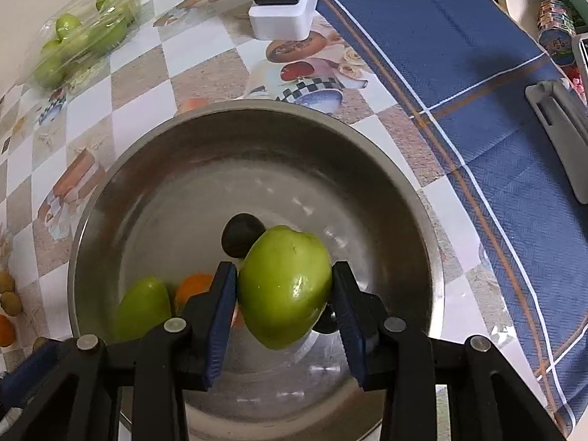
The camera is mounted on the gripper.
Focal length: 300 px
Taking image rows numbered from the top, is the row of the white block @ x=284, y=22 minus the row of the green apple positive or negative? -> negative
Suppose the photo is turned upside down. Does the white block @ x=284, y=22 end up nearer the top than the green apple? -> no
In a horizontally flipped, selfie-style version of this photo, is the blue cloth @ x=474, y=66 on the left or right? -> left
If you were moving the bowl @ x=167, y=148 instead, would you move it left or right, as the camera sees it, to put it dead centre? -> right
